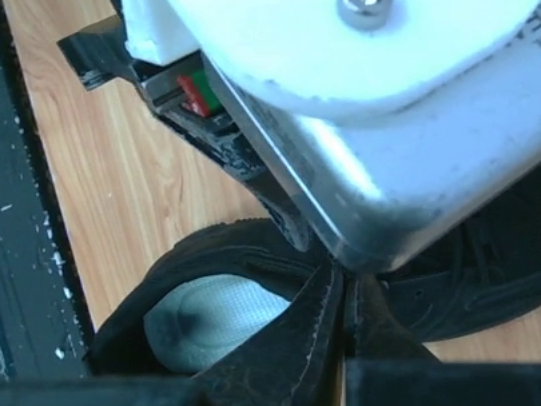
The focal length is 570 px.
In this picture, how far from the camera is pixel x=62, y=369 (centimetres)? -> 41.8 cm
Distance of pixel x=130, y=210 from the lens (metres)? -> 0.390 m
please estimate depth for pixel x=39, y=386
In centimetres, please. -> 3.7 cm
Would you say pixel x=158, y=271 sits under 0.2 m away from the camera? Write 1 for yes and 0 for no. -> 0
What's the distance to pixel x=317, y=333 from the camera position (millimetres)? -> 97 mm
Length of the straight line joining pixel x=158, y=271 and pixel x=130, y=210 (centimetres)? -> 11.3 cm
